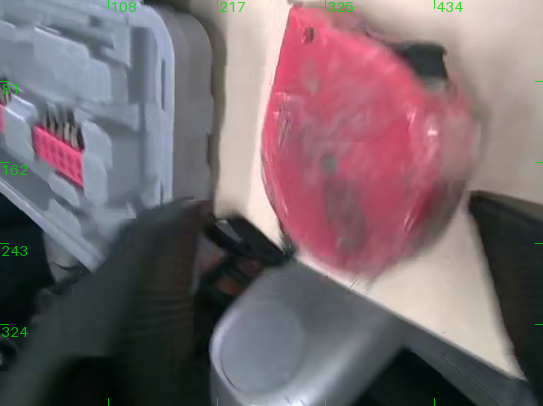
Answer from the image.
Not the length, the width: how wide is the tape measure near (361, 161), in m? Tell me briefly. 0.055 meters wide.
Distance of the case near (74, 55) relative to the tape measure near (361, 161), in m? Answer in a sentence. I'd say 0.143 meters.
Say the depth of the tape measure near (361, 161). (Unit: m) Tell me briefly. Somewhere near 0.104 meters.
